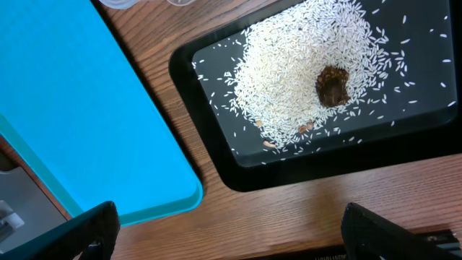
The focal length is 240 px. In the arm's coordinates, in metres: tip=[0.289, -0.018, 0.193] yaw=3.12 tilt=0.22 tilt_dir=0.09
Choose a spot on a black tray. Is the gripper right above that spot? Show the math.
Black tray: pixel (422, 136)
Where the gripper would land: (266, 86)
Gap right in the picture ≈ 0.171 m
Gap up in the picture ≈ -0.043 m
Picture right, in the arm's axes = (cos(yaw), sin(yaw)) = (cos(3.12), sin(3.12)) = (-1.000, 0.022)
Picture up, in the arm's axes = (-sin(yaw), cos(yaw)) = (-0.022, -1.000)
Move = gap right × picture right + gap up × picture up = 0.171 × (-1.000, 0.022) + (-0.043) × (-0.022, -1.000) = (-0.170, 0.047) m
New position = tip + move = (0.289, -0.018) + (-0.170, 0.047) = (0.119, 0.029) m
Length of the move = √((-0.170)² + 0.047²) = 0.176 m
Lined up (within 0.02 m)? 0.176 ≥ 0.02, so no
